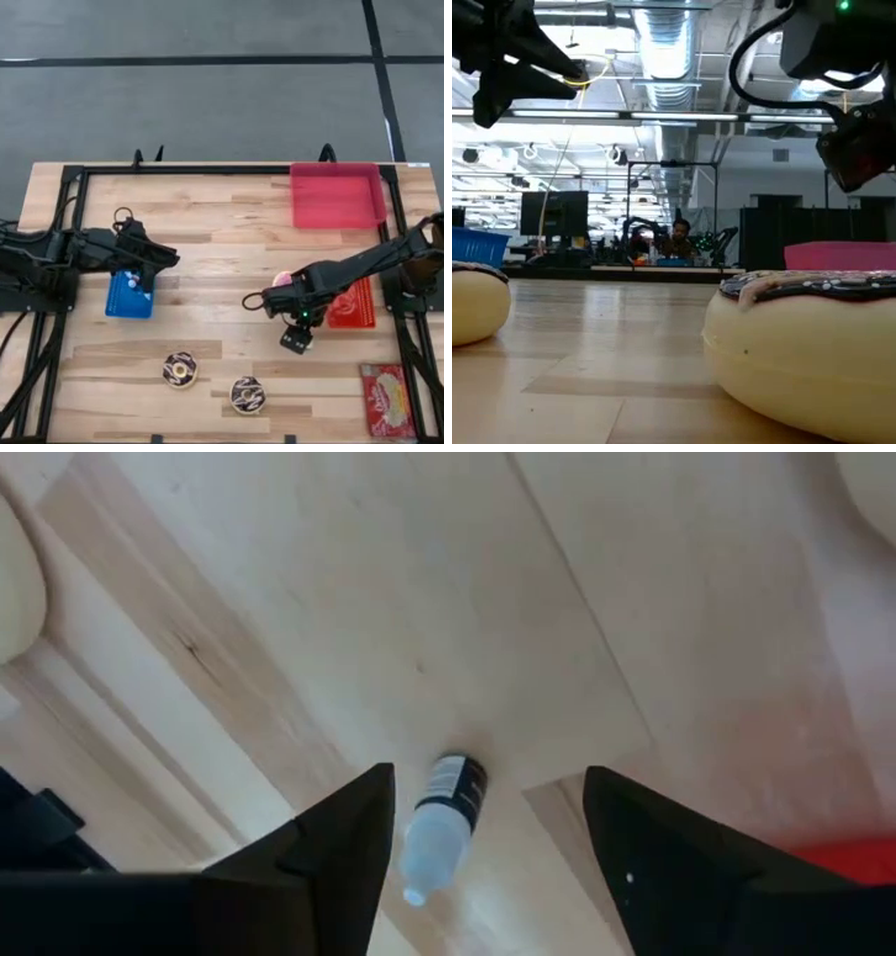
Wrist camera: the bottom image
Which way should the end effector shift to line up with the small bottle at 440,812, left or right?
left
